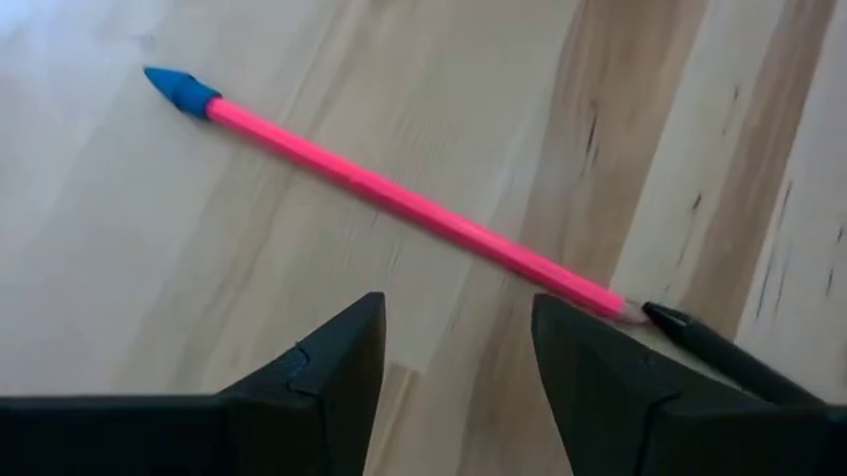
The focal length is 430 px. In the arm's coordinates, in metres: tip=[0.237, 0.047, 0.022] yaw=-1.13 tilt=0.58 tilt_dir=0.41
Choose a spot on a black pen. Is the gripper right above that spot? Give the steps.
Black pen: at (686, 331)
Going straight down, the gripper lands at: (457, 322)
Error right in the image: about 0.072 m
Error up in the image: about -0.003 m
Image right, in the arm's axes = (cos(yaw), sin(yaw)) = (cos(-1.13), sin(-1.13)) = (0.427, -0.904)
Image up, in the arm's axes = (-sin(yaw), cos(yaw)) = (0.904, 0.427)
Move = error right * image right + error up * image up = 0.072 * (0.427, -0.904) + (-0.003) * (0.904, 0.427) = (0.028, -0.066) m
Target = tip + move = (0.237, 0.047) + (0.028, -0.066) = (0.265, -0.019) m
Length of the move = sqrt(0.028^2 + (-0.066)^2) = 0.072 m
Lined up (within 0.02 m)? 0.072 >= 0.02, so no
